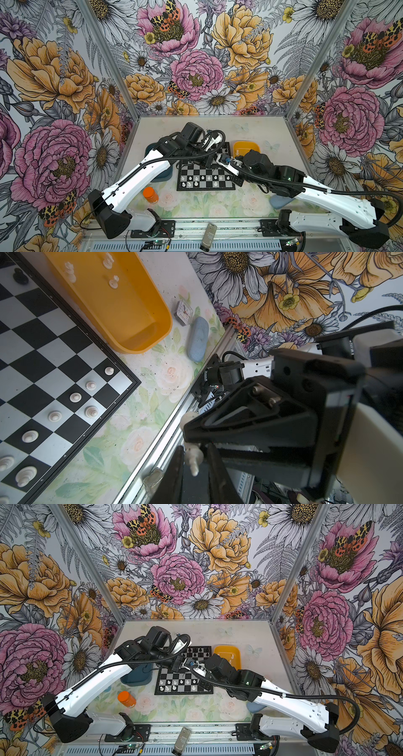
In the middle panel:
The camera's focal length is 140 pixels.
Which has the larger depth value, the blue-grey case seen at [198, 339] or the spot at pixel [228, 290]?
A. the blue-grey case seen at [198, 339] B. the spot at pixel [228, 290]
B. the spot at pixel [228, 290]
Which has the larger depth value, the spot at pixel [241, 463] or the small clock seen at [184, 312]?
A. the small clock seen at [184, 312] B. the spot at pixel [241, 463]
A. the small clock seen at [184, 312]
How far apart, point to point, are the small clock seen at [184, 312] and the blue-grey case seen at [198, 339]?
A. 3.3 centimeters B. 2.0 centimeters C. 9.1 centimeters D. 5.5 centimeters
C. 9.1 centimeters
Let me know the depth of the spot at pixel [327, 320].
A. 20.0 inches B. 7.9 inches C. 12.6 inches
A. 20.0 inches
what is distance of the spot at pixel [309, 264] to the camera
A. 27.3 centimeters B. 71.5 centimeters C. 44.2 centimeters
C. 44.2 centimeters
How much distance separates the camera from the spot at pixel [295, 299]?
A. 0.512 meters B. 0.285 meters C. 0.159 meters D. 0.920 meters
A. 0.512 meters
